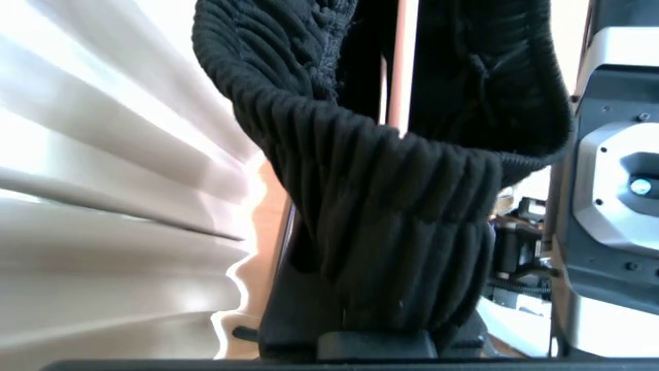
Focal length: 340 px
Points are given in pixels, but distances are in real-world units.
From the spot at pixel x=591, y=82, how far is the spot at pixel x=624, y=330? 280 mm
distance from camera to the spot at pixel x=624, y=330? 320 mm
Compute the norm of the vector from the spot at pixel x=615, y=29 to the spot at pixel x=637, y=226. 229 mm
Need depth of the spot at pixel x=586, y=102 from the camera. 403 mm
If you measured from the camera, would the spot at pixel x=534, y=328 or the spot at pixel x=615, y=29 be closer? The spot at pixel x=615, y=29
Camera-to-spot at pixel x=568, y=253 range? 373 mm
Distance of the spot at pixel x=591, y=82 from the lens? 400 mm
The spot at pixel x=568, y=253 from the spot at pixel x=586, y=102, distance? 187 mm
